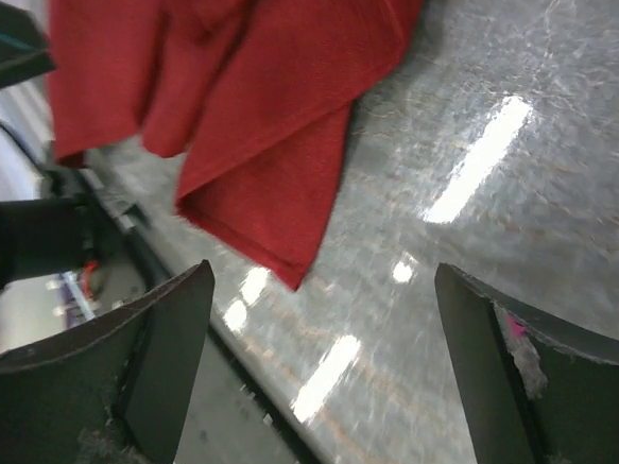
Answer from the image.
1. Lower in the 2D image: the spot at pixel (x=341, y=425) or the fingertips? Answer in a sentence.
The spot at pixel (x=341, y=425) is lower in the 2D image.
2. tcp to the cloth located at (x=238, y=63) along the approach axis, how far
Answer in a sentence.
The axial distance from the jaws to the cloth is 10.7cm.
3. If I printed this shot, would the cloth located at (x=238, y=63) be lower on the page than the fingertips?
No.
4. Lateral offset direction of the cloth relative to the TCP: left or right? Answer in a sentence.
To line up with the cloth, the gripper must shift left.
